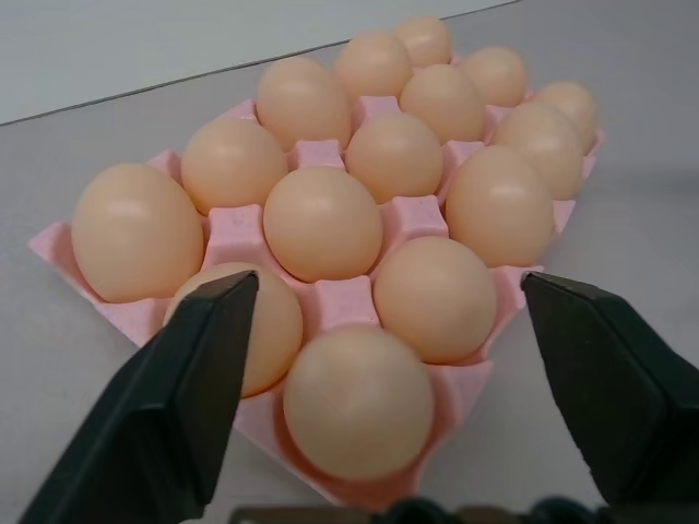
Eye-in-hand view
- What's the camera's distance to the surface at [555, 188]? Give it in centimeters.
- 17.5 centimeters.
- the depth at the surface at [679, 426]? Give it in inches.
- The surface at [679, 426] sits about 2.3 inches away.
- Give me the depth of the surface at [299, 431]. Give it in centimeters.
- Estimated at 10.5 centimeters.
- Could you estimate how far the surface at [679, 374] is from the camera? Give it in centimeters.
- It's 6.3 centimeters away.
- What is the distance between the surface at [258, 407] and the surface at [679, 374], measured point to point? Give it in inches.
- 3.5 inches
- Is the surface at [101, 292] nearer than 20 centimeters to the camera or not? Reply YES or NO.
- YES.
